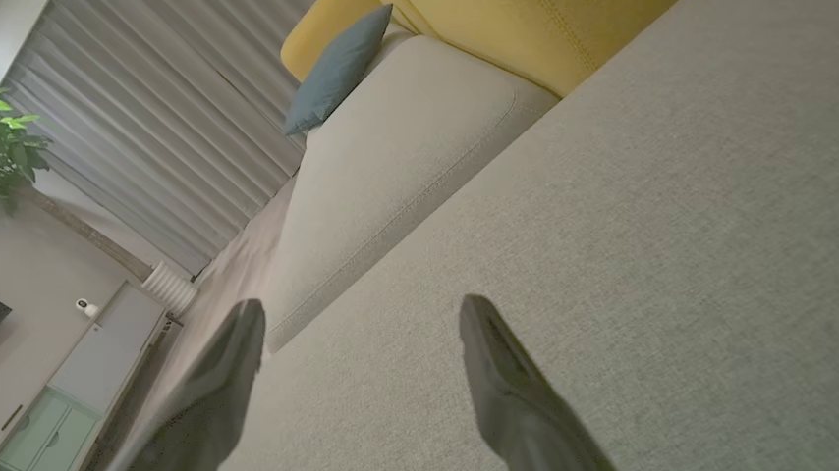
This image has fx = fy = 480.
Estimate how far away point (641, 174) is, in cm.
26.9
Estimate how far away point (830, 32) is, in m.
0.230
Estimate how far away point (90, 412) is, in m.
2.459
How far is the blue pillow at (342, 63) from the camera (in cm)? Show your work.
True size: about 52.1 cm
Endpoints: (297, 132), (380, 7)
Size in the image = sqrt((380 - 297)^2 + (132 - 7)^2) = 150 px
Depth = focal length * true size / size in the image = 480 * 52.1 / 150 = 166.7 cm
